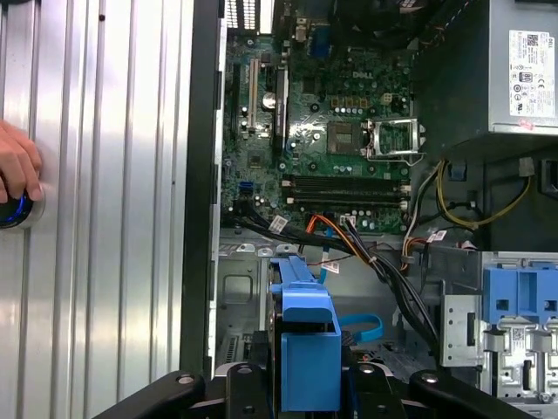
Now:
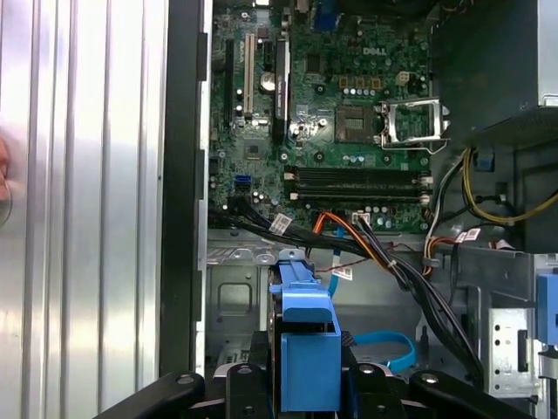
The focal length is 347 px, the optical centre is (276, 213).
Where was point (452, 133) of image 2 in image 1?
[427, 149]
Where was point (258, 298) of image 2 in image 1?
[258, 288]
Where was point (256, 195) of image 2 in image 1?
[258, 199]
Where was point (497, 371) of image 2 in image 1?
[450, 345]
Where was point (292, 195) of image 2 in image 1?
[289, 200]
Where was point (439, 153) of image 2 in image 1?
[417, 164]
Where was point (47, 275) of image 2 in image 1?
[74, 265]
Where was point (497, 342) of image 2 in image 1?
[450, 322]
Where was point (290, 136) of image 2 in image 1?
[288, 148]
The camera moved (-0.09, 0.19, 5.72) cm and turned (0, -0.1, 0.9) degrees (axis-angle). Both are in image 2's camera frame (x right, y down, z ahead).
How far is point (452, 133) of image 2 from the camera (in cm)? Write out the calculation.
Match in image 1: (427, 149)
Lens distortion: small
With the camera's turn undone = (427, 149) rotated by (0, 0.1, -0.9) degrees = (427, 147)
Parallax in x = 427 - 452 = -25 px
Pixels from centre = 427 - 276 = 151 px
Depth = (focal length × move right - pixels from centre × move ahead) / parallax = (347 × (-0.09) - 151 × 5.72) / (-25) = (-31.23 - 863.72) / (-25) = -894.95 / (-25) = 35.8 cm
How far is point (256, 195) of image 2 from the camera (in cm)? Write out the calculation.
Match in image 1: (258, 199)
Lens distortion: small
With the camera's turn undone = (258, 199) rotated by (0, 0.1, -0.9) degrees = (258, 199)
Parallax in y = 199 - 195 = 4 px, too small to triangulate
Depth ≈ 36.1 cm
